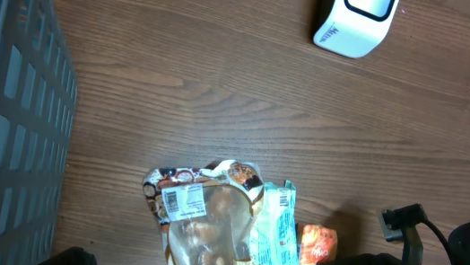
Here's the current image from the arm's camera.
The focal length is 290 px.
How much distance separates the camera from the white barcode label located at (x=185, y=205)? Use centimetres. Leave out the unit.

34.0

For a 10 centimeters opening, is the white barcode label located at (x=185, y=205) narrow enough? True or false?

True.

